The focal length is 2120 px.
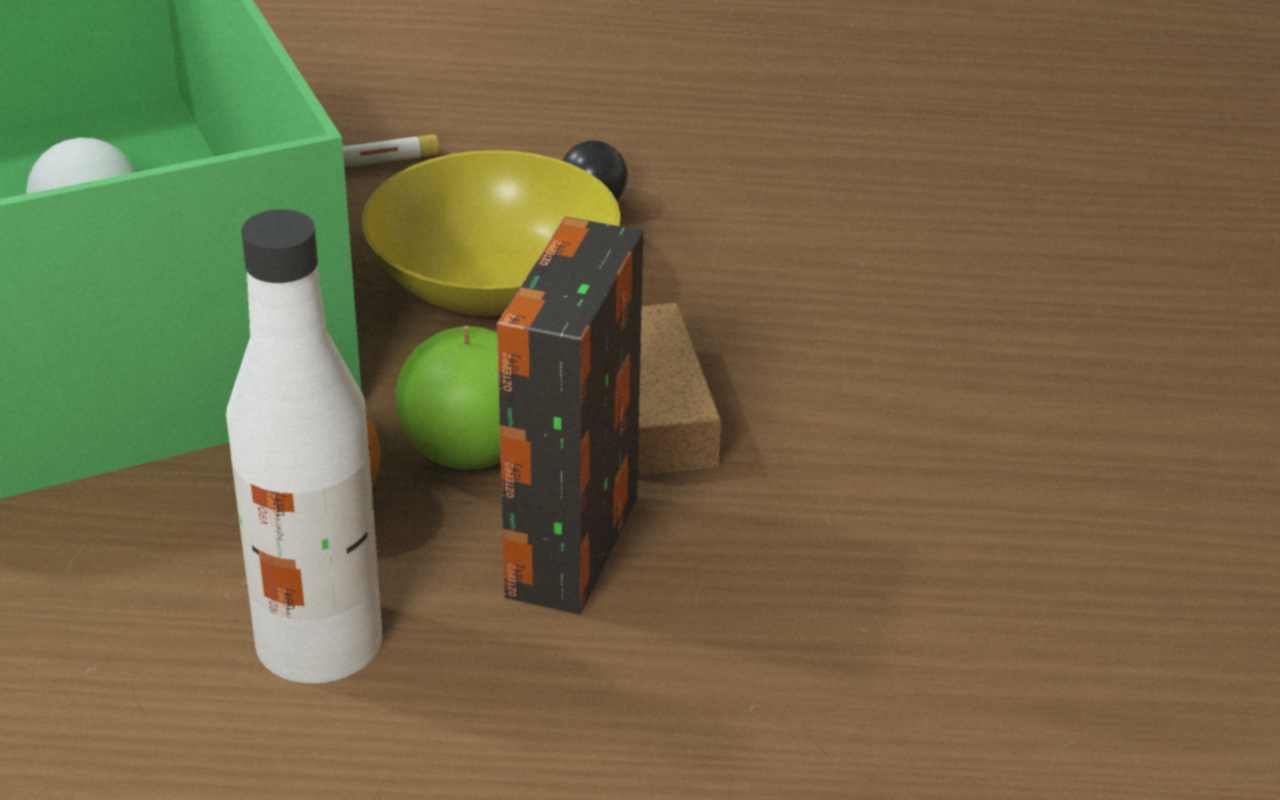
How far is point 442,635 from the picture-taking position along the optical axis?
3.326 feet

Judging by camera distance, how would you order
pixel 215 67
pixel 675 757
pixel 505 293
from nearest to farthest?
pixel 675 757, pixel 505 293, pixel 215 67

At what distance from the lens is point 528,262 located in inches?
49.75

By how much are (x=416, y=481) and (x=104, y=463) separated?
162 millimetres

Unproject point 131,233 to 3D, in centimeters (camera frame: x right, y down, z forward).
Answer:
(-24.7, -8.1, 103.2)

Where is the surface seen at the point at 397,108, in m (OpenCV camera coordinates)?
(-0.162, -0.194, 1.415)

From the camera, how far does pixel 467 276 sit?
1.251 metres

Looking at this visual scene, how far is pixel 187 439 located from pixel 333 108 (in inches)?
14.52

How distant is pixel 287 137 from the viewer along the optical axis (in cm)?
114.0

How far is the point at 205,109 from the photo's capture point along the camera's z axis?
1344 mm

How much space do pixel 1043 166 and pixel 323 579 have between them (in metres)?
0.627

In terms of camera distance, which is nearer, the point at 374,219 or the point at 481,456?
the point at 481,456

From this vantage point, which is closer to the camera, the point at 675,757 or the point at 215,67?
the point at 675,757

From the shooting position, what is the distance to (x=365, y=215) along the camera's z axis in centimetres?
122.6

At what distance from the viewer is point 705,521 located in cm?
108.4

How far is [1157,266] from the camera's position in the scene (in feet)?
4.200

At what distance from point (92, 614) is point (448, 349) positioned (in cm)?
21.9
